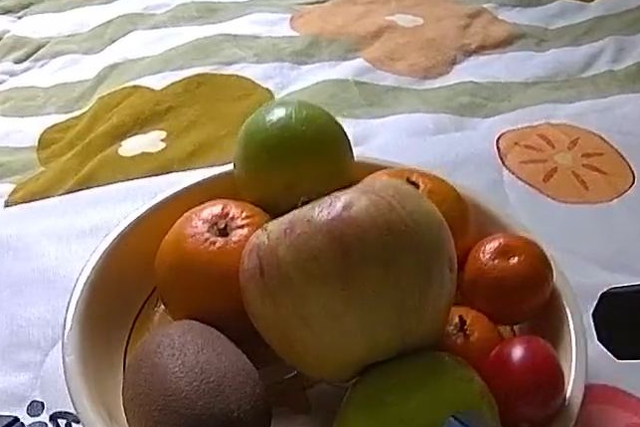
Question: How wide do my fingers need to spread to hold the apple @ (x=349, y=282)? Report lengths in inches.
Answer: 2.8 inches or so.

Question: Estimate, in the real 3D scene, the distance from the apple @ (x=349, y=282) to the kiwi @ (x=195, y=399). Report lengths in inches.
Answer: It comes to 2.5 inches.

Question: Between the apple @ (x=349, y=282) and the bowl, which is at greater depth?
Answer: The bowl is the farther one.

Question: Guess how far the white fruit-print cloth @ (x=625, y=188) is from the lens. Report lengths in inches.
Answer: Roughly 14.9 inches.

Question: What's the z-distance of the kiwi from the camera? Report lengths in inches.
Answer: 9.5 inches, roughly.

